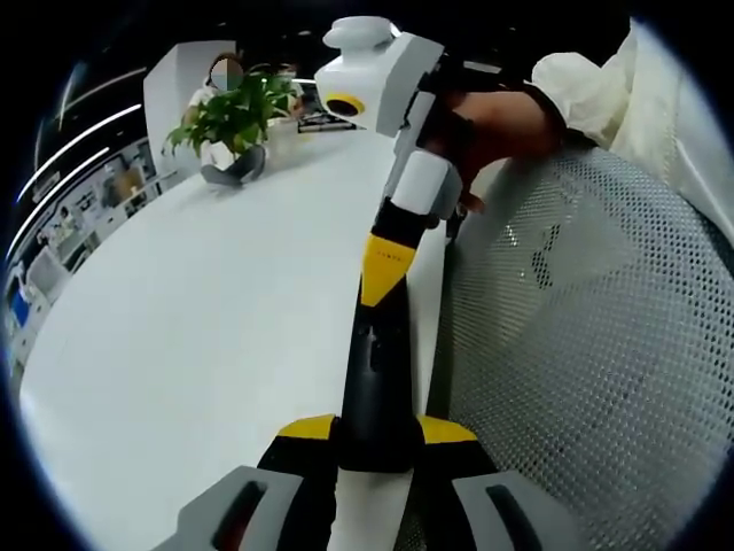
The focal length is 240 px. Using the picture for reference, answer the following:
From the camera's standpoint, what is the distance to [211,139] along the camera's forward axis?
1.358 feet

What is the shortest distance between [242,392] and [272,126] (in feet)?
1.971

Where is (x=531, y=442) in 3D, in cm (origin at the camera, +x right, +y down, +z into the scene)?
(7.4, 7.2, 8.5)

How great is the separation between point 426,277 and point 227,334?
0.176 m

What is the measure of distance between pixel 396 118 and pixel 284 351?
16.9 centimetres

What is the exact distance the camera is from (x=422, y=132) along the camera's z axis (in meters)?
0.089

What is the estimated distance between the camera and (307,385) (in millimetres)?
142

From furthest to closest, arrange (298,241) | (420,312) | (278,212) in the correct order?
(278,212) > (298,241) > (420,312)

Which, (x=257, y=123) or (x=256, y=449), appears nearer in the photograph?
(x=256, y=449)

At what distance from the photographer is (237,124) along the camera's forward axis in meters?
0.415

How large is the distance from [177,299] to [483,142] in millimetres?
311

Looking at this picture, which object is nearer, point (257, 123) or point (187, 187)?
point (257, 123)

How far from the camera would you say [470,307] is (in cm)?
17.7

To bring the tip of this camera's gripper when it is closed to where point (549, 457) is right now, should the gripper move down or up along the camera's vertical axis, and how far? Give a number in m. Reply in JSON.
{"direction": "down", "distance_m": 0.024}

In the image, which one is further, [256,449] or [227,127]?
[227,127]

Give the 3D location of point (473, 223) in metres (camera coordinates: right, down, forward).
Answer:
(0.087, -0.066, 0.207)

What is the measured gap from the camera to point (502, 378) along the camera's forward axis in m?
0.122

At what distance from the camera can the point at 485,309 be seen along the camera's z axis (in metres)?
0.162

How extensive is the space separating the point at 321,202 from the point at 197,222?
247 millimetres

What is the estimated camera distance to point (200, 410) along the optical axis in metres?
0.120

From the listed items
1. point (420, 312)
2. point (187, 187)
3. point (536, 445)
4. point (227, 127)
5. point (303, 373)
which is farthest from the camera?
point (187, 187)

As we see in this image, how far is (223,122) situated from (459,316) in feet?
2.195

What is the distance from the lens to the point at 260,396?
134mm

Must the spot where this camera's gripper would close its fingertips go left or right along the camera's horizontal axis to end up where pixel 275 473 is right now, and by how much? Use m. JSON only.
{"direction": "left", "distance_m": 0.030}

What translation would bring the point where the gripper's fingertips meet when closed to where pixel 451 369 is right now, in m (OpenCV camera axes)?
(0.054, 0.003, 0.041)

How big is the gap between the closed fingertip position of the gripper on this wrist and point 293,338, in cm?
7.7

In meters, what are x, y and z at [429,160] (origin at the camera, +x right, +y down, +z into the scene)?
(0.021, -0.058, 0.091)
